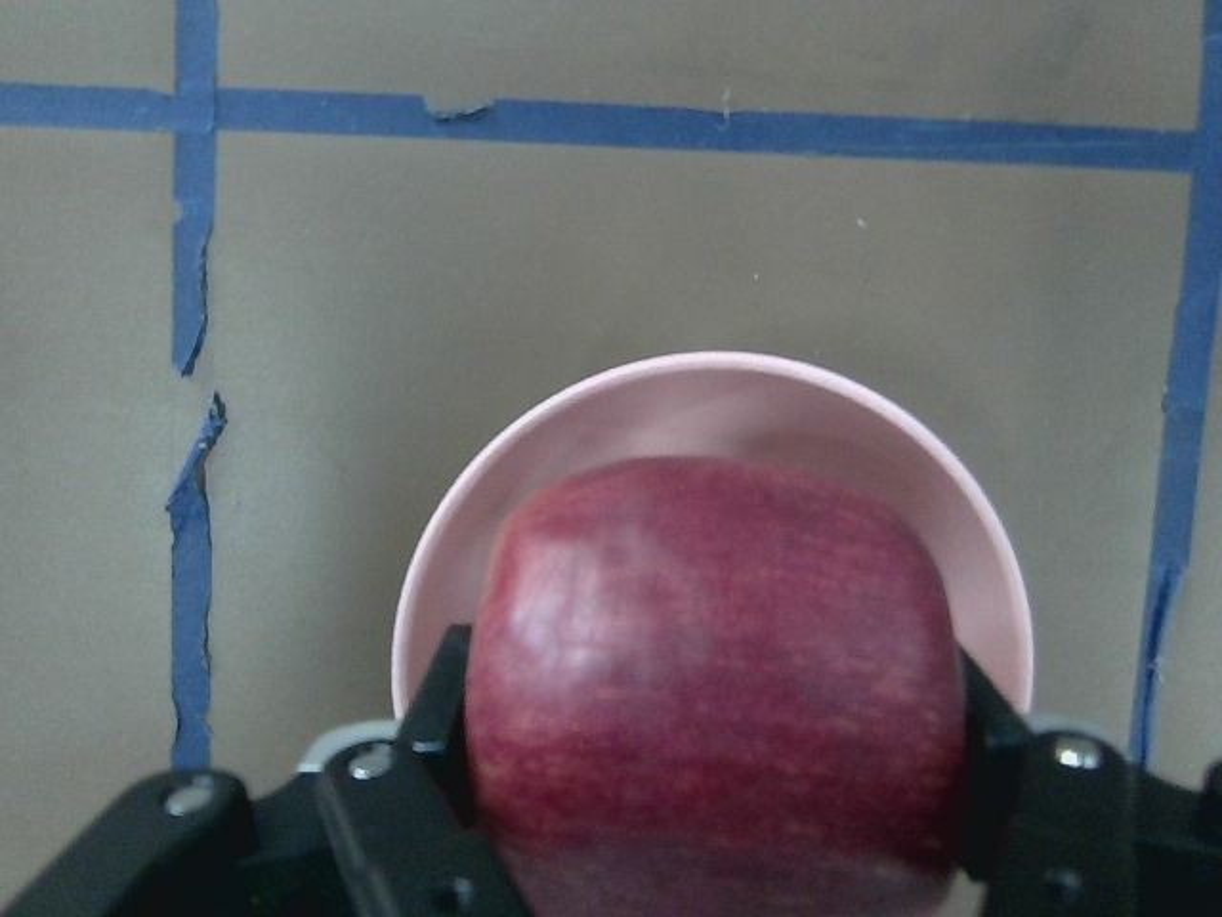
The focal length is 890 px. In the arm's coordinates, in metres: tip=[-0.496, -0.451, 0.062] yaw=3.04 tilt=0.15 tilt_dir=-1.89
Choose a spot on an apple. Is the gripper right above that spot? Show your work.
Apple: at (711, 660)
Where the gripper would land: (690, 672)
Error right in the image ~ -0.001 m
Error up in the image ~ 0.015 m
Image right, in the arm's axes = (cos(yaw), sin(yaw)) = (cos(3.04), sin(3.04)) = (-0.995, 0.101)
Image up, in the arm's axes = (-sin(yaw), cos(yaw)) = (-0.101, -0.995)
Move = error right * image right + error up * image up = -0.001 * (-0.995, 0.101) + 0.015 * (-0.101, -0.995) = (-0.001, -0.015) m
New position = tip + move = (-0.496, -0.451) + (-0.001, -0.015) = (-0.497, -0.466) m
Length of the move = sqrt((-0.001)**2 + (-0.015)**2) = 0.015 m
Lined up (within 0.02 m)? 0.015 < 0.02, so yes
